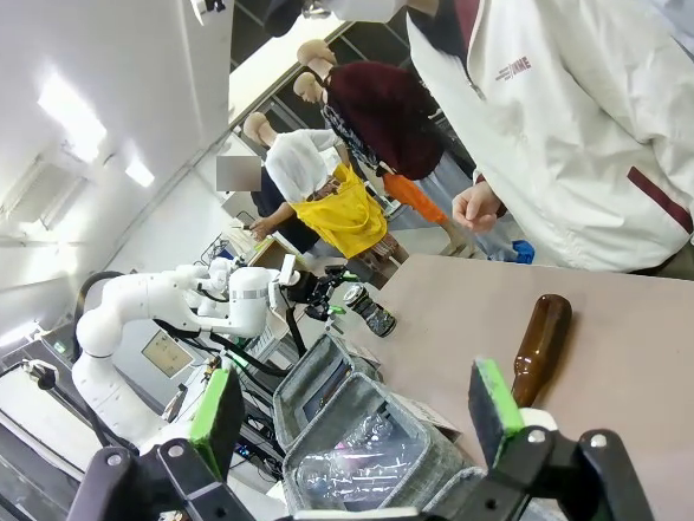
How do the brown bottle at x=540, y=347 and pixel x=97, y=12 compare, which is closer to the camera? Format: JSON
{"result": "brown bottle at x=540, y=347"}
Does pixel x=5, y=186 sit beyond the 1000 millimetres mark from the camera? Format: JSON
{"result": true}
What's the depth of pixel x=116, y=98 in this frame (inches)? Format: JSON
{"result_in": 100.7}
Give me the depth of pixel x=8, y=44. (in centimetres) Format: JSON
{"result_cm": 130.5}
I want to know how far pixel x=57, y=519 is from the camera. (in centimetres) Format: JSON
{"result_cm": 233.2}
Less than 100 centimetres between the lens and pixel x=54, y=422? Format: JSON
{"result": false}
